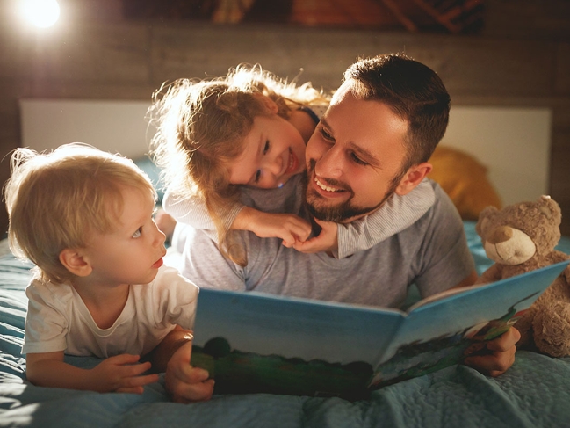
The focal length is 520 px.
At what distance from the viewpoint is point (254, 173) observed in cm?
123

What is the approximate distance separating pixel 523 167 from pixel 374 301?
6.40ft

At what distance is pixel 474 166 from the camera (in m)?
2.47

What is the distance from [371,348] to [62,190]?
561 mm

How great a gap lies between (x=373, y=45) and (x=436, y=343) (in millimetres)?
2135

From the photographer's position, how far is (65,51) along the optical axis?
250cm

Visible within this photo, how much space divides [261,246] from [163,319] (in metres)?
0.28

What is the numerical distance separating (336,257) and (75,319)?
0.55 m

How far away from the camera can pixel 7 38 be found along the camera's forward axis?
2425 mm

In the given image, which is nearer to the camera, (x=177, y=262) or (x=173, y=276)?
(x=173, y=276)

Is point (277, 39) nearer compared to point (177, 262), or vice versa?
point (177, 262)

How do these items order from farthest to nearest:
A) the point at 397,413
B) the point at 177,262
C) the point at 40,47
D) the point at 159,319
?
the point at 40,47
the point at 177,262
the point at 159,319
the point at 397,413

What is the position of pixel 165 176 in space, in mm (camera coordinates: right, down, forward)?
(-313, -99, 1350)

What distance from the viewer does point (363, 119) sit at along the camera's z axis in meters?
1.03

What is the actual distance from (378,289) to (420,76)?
1.58 ft

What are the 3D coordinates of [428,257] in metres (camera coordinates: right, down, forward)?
(0.33, 0.10, 1.20)

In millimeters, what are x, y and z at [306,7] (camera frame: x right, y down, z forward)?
(110, -1032, 2578)

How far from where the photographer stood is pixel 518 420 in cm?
74

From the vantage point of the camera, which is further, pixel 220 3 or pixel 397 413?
pixel 220 3

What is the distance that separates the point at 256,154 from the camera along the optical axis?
3.99ft

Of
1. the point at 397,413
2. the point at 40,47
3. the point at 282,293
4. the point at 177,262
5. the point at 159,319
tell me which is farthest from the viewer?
the point at 40,47

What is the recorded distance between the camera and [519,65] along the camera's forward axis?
272 cm

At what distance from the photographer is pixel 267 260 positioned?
3.93 ft
